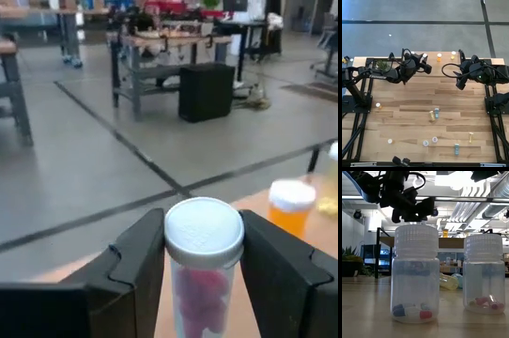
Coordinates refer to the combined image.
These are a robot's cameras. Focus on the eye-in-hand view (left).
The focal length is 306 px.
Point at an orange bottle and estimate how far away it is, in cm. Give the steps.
Pixel: (290, 207)
Edge pixels: (268, 199), (310, 211)
Size in the image = sqrt((310 - 268)**2 + (211 - 199)**2) = 44 px
Actual size ~ 2.4 cm
Distance = focal length * actual size / size in the image = 306 * 2.4 / 44 = 16.7 cm
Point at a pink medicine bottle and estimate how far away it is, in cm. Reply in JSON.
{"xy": [203, 258], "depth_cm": 9.0}
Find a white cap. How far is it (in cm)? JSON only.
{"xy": [203, 233], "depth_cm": 9.5}
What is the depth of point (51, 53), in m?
5.58
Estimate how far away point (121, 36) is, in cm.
312.4
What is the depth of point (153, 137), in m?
2.86
